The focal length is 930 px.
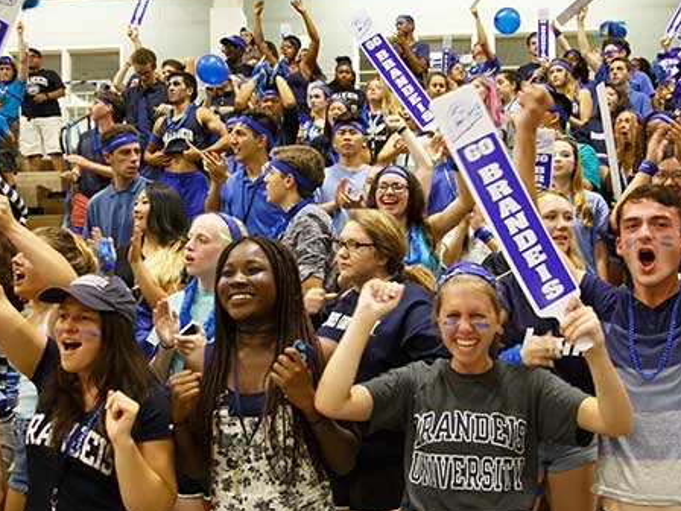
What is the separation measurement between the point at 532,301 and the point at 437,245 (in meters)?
2.32

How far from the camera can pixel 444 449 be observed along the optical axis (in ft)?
8.22

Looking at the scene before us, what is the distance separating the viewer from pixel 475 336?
2550 millimetres

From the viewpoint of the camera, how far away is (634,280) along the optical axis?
2.54 meters

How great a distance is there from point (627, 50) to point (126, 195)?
18.7ft

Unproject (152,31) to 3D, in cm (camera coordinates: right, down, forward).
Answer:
(-319, -381, 1611)

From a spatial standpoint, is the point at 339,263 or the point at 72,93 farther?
the point at 72,93

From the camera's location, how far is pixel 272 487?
262 cm

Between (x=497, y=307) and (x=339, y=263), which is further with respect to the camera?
(x=339, y=263)

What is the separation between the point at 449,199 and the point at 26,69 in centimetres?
648

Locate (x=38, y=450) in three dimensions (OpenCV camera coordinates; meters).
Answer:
(-0.84, 0.55, 2.64)

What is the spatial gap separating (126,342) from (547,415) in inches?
47.6

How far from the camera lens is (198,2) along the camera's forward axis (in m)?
16.1

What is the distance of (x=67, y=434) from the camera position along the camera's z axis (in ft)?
8.54

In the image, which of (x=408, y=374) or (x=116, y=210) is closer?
(x=408, y=374)

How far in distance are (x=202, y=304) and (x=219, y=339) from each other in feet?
2.81

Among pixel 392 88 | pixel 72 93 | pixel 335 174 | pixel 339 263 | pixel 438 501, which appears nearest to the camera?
pixel 438 501

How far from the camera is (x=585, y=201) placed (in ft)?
15.9

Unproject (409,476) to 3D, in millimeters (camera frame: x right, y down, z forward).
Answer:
(193, 618, 2590)

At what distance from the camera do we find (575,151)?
4998 millimetres

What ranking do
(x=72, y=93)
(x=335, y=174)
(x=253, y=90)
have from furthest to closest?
(x=72, y=93)
(x=253, y=90)
(x=335, y=174)

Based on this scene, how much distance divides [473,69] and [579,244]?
244 inches

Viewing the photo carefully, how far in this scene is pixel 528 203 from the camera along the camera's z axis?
241 centimetres
